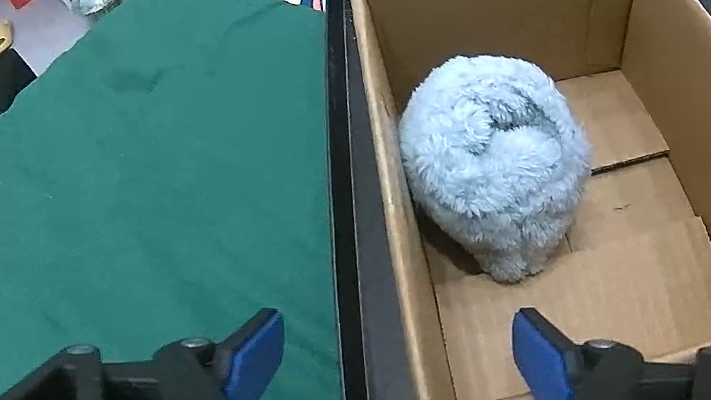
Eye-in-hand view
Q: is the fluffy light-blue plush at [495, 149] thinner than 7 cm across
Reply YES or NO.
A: NO
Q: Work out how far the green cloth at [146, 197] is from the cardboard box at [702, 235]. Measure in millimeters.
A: The distance is about 342 mm.
